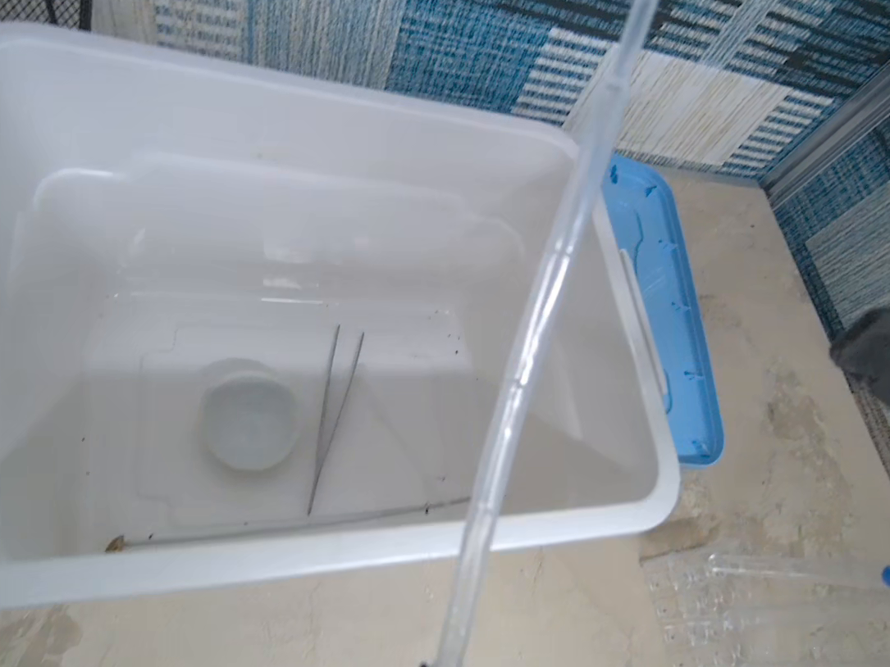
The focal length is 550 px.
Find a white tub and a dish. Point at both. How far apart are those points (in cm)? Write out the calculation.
White tub: pixel (280, 556), depth ≈ 20.2 cm
Dish: pixel (250, 424), depth ≈ 37.5 cm
Offset across the image ≈ 8.0 cm
Depth offset = 37.5 − 20.2 = 17.3 cm
Straight-line distance = √(offset across the image² + depth offset²) = √(8.0² + 17.3²) = 19.1 cm
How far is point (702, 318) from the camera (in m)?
0.59
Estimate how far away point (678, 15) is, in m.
0.53
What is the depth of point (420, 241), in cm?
38.5
